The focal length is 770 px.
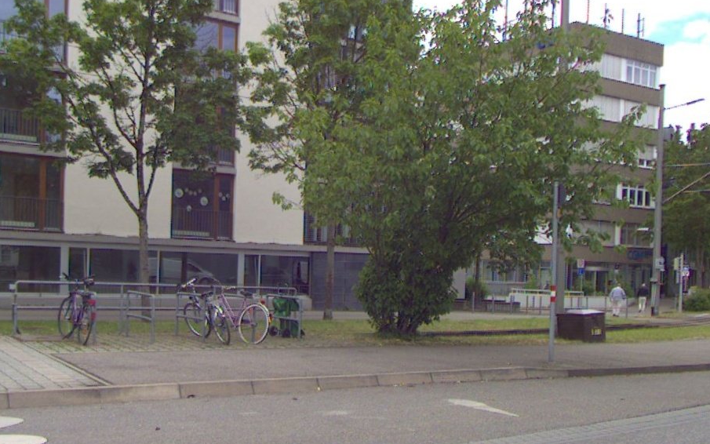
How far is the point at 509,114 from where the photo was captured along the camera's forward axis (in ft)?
48.9

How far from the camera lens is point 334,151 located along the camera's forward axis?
13.9 meters

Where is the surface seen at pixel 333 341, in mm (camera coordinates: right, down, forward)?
(-393, 2027, 13636)

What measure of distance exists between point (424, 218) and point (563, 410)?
565cm

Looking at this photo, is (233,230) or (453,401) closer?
(453,401)

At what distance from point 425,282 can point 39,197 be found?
1474 centimetres

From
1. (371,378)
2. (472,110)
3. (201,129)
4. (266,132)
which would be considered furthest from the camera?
(266,132)

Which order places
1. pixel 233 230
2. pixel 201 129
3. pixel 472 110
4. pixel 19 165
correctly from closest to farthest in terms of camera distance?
1. pixel 472 110
2. pixel 201 129
3. pixel 19 165
4. pixel 233 230

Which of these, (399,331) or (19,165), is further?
(19,165)

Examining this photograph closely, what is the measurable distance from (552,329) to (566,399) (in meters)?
9.39

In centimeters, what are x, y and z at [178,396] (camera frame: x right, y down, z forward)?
(-200, 191, 850)

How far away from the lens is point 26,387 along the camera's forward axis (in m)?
7.69

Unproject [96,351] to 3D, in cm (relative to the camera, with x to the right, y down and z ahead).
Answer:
(-369, 176, 1058)

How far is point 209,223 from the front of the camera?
28.3m

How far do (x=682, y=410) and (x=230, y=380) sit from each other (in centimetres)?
570

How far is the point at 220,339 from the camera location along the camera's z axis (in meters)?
13.0

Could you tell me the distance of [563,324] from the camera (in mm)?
18802

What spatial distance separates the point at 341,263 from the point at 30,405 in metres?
22.8

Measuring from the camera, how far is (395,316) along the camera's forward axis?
642 inches

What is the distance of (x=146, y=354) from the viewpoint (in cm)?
1064

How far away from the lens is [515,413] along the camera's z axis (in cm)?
922

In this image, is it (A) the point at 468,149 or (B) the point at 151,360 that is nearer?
(B) the point at 151,360

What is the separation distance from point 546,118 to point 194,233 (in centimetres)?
1647
